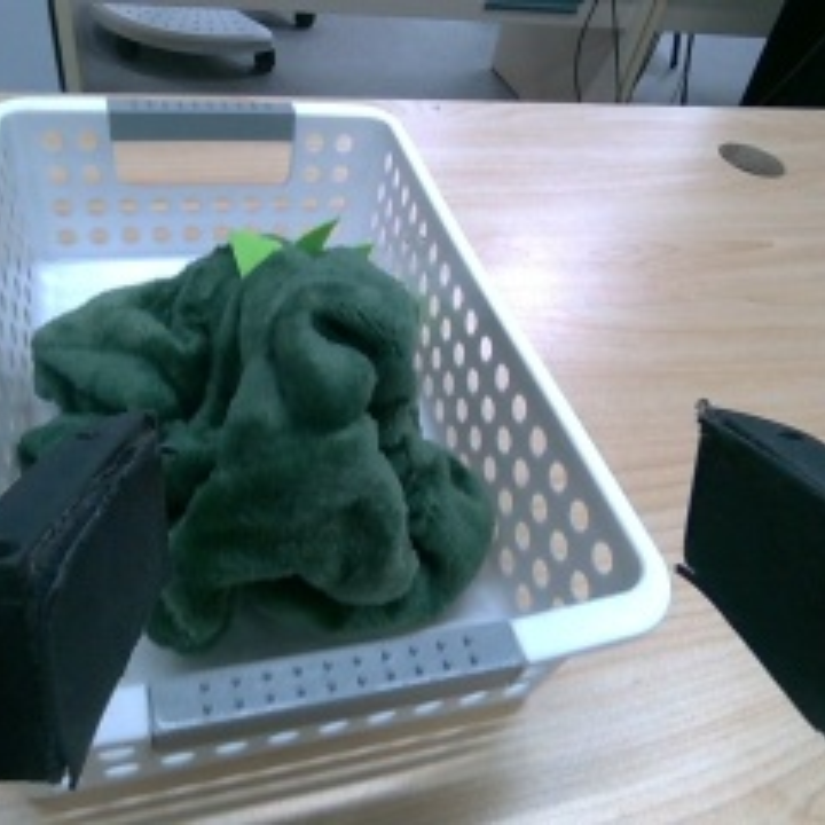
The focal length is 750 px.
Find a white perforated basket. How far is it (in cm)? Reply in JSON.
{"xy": [73, 232], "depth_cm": 33.7}
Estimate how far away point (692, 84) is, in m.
1.801
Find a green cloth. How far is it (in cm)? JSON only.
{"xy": [328, 510], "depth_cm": 17.8}
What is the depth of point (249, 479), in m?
0.175
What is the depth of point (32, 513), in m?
0.071
